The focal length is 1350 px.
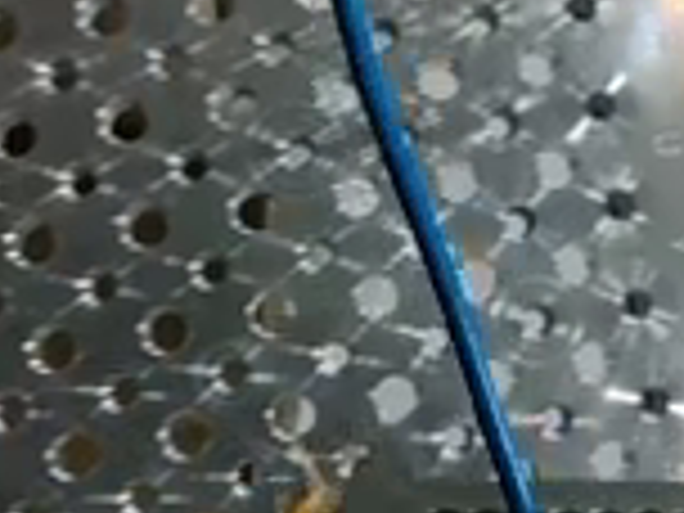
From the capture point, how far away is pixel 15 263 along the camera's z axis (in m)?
0.26

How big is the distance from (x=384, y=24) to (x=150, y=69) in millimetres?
45

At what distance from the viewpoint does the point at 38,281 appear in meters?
0.26

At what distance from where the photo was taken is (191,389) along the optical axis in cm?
26.1

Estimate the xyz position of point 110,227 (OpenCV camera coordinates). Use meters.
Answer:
(-0.042, -0.005, 0.263)

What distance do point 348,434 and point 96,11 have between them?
92mm

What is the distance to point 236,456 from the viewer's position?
0.852ft

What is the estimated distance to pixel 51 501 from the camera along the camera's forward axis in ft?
0.85

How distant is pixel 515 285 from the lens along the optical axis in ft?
0.86

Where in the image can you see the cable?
(402, 195)

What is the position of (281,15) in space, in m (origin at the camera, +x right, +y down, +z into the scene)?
(-0.011, -0.046, 0.267)

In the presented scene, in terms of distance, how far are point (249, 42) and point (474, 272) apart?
0.200 ft

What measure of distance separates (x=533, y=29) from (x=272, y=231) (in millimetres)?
65

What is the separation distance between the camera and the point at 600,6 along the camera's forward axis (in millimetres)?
269

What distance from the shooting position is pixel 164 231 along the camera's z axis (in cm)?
26.5
